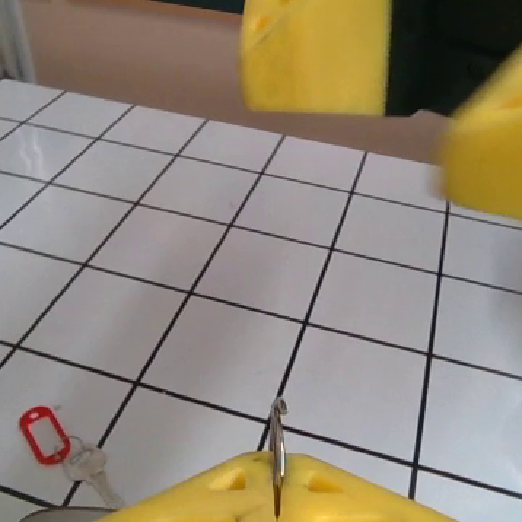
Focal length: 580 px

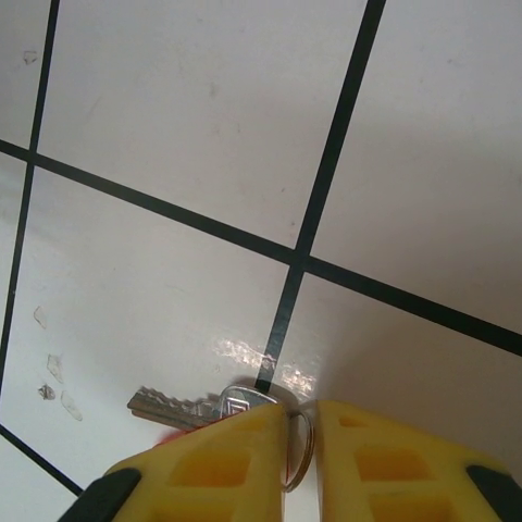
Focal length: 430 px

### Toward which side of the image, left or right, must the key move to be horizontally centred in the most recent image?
Right.

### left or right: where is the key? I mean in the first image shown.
Left.

